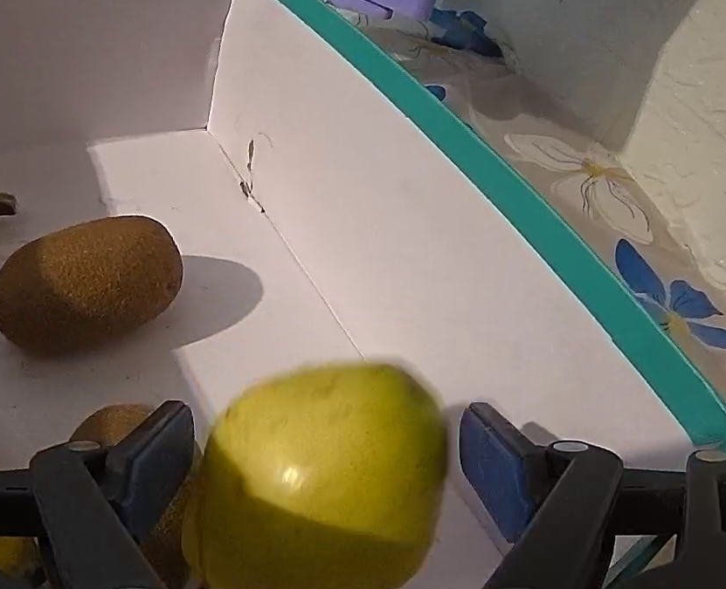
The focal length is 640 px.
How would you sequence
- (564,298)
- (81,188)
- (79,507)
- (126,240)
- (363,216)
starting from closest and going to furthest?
(79,507)
(564,298)
(126,240)
(363,216)
(81,188)

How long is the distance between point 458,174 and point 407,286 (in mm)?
50

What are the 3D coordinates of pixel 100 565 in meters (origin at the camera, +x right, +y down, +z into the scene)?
(-0.028, 0.030, 0.063)

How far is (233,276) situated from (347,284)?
0.165 feet

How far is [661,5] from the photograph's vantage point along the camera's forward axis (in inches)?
15.53

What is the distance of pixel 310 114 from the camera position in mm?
262

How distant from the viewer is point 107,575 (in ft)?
0.199

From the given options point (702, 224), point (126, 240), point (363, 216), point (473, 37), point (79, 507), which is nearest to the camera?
point (79, 507)

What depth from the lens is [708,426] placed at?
0.470ft

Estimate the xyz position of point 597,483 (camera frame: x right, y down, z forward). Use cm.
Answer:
(3.3, 2.7, 8.5)

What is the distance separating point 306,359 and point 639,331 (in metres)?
0.136

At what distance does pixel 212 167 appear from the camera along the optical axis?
323mm

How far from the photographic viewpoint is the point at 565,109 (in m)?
0.492

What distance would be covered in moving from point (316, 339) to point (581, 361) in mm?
121

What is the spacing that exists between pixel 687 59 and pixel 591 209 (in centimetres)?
12.9

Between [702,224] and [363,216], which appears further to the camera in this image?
[702,224]

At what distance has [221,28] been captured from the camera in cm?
30.2

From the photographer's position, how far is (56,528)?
69 millimetres

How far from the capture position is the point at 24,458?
0.188 meters

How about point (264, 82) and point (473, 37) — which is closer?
point (264, 82)

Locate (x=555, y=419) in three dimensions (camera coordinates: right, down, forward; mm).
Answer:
(57, 37, 187)

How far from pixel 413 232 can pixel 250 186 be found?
0.120m

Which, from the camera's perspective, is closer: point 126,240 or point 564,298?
point 564,298
